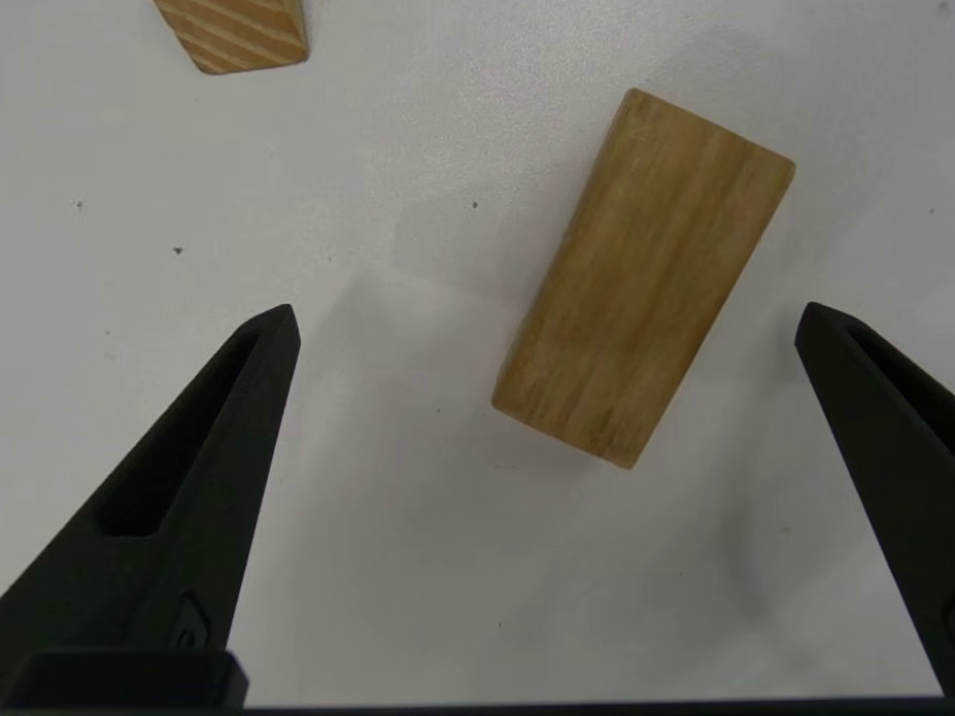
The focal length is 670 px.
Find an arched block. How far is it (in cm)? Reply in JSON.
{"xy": [645, 278], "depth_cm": 11.2}
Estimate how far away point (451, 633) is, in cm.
17.5
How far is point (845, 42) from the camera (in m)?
0.123
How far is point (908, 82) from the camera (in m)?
0.123
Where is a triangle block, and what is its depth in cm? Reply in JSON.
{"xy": [229, 21], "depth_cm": 12.9}
